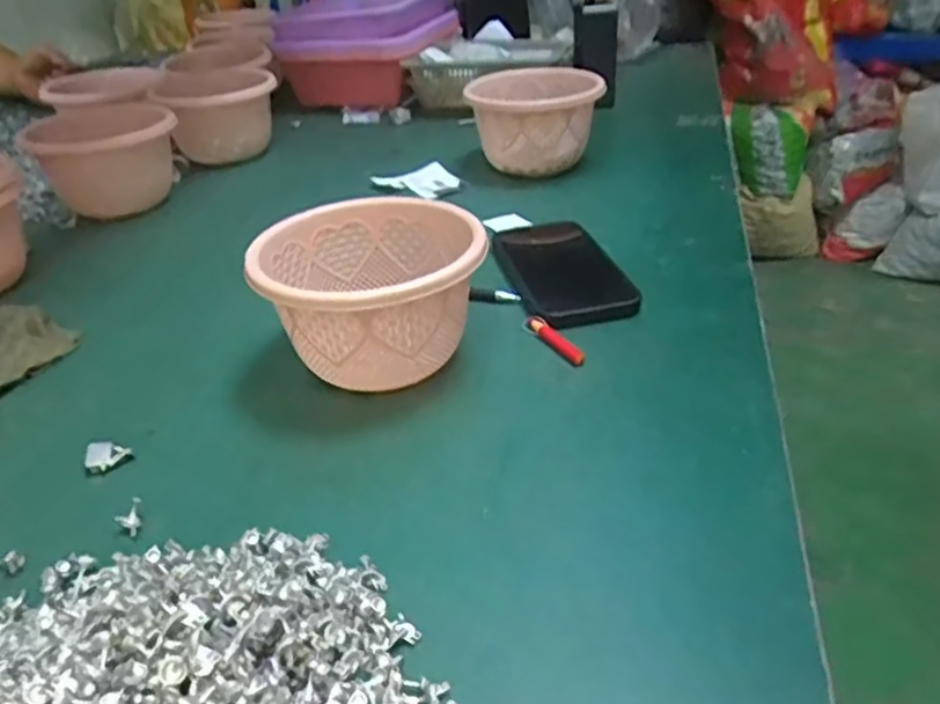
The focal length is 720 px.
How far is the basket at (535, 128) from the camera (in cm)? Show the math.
Edge pixels: (463, 89), (607, 89)
Actual size ≈ 16.3 cm
Size in the image = 607 − 463 = 144 px
Depth = focal length × actual size / size in the image = 720 × 16.3 / 144 = 81.5 cm
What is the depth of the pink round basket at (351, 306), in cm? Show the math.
Edge pixels: (245, 252), (489, 250)
Actual size ≈ 16.2 cm
Size in the image = √((489 − 245)² + (252 − 250)²) = 244 px
Depth = focal length × actual size / size in the image = 720 × 16.2 / 244 = 47.8 cm
